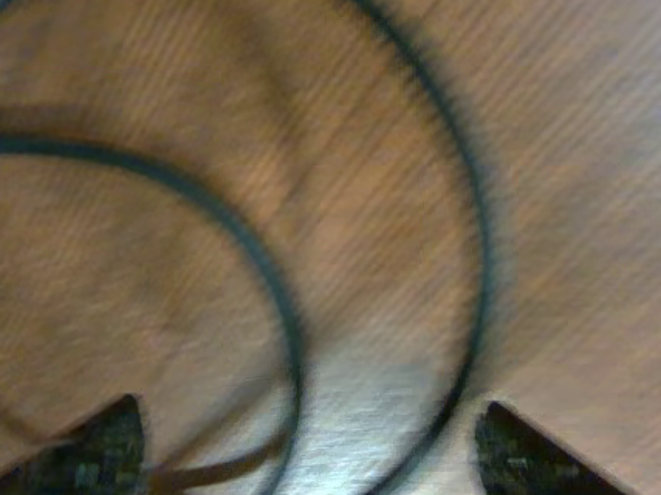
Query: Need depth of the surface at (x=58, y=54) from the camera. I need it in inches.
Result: Roughly 3.7 inches
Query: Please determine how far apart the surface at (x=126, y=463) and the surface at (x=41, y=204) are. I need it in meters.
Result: Roughly 0.057 meters
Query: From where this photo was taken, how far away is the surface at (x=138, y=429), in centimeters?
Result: Roughly 9.1 centimeters
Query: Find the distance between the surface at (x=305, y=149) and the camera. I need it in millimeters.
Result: Roughly 94 millimeters
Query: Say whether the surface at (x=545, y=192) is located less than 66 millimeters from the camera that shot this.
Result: No
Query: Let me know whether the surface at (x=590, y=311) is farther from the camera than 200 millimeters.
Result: No
